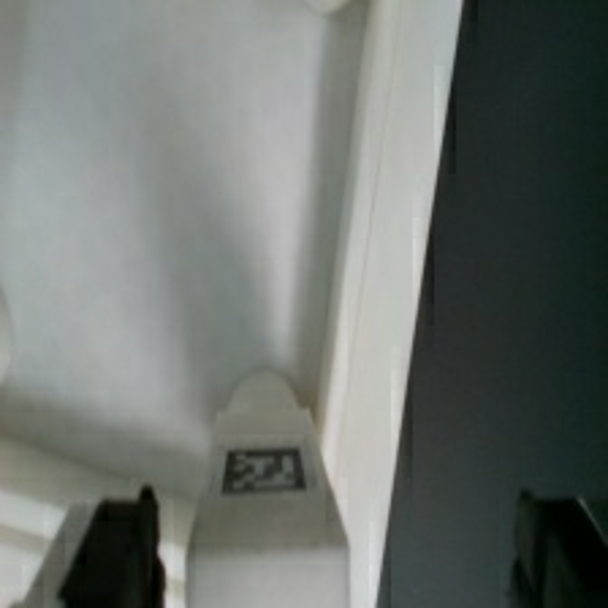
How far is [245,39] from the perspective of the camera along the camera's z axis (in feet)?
0.530

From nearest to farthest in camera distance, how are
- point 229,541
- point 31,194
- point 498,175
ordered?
1. point 229,541
2. point 31,194
3. point 498,175

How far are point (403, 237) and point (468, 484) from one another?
0.080 m

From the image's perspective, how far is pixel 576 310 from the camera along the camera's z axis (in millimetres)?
188

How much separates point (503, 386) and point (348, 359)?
0.266 ft

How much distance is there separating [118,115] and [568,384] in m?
0.197

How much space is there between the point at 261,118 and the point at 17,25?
89mm

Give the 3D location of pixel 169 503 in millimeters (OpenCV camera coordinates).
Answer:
(-54, 44, 166)

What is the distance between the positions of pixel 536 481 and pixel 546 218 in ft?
0.215

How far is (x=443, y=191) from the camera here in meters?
0.177

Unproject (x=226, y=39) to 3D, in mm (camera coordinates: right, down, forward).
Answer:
(-31, -55, 161)

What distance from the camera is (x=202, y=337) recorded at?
0.168 meters

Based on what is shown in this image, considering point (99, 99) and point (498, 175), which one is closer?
point (99, 99)

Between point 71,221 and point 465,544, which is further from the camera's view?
point 465,544

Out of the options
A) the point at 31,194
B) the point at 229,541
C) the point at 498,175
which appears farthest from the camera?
the point at 498,175

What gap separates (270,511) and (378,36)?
9.8 cm

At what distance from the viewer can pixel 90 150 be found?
15.9 cm

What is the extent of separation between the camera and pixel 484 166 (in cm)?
17.9

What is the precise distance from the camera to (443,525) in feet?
0.616

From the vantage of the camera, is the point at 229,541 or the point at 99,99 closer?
the point at 229,541

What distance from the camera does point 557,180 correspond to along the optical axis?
18.3 centimetres

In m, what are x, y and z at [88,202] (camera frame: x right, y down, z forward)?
(-0.082, -0.020, 0.160)

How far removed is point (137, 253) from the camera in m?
0.163
